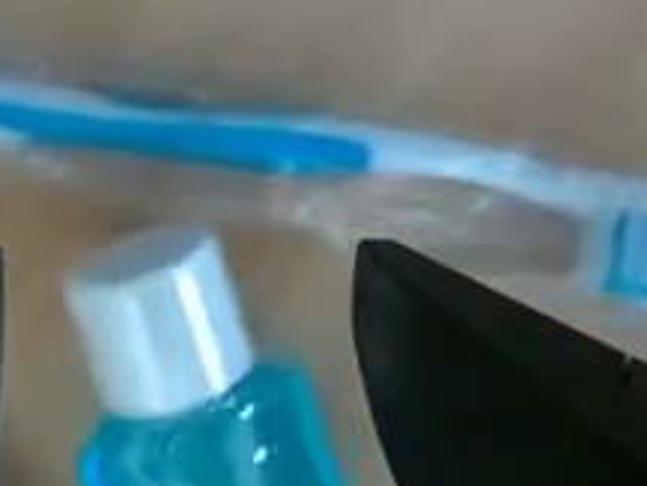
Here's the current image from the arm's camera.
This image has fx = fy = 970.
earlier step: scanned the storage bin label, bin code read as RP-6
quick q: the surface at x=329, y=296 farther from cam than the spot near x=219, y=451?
yes
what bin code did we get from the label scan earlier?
the bin code was RP-6.
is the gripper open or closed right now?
it's open
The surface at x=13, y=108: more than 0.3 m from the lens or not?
no
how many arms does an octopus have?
an octopus has eight arms.
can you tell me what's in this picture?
a blue and white toothbrush in clear plastic wrap and a bottle of blue liquid with a white cap are lying on a tan surface, with black gripper fingers in view.
